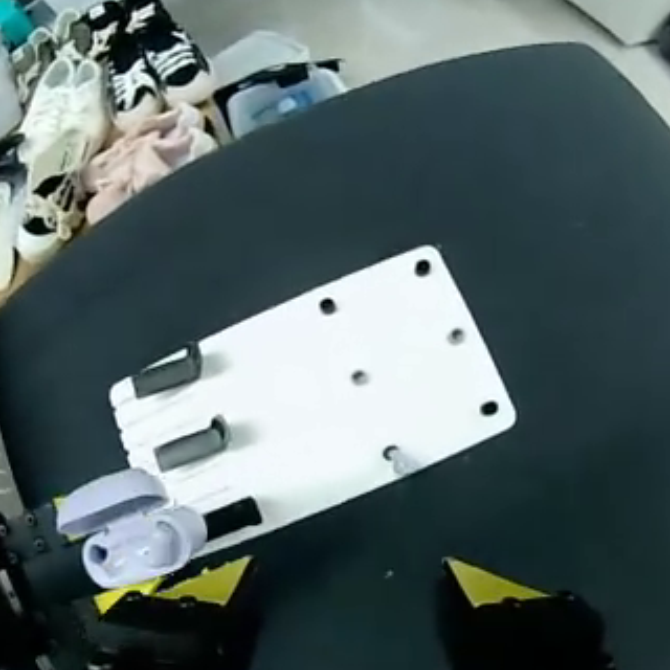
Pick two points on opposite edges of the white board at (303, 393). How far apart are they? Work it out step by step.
Physical span ≈ 15.7 cm
Edge pixels: (267, 312), (350, 498)
Span in pixels = sqrt((350 - 267)^2 + (498 - 312)^2) = 204 px
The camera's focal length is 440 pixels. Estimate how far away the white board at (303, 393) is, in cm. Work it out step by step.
Distance = focal length * physical span / span in pixels = 440 * 15.7 / 204 = 33.9 cm
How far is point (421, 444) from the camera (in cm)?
32.2
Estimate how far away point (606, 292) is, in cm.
33.7
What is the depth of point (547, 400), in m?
0.329
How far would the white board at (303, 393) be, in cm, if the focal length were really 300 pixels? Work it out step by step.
Distance = focal length * physical span / span in pixels = 300 * 15.7 / 204 = 23.1 cm
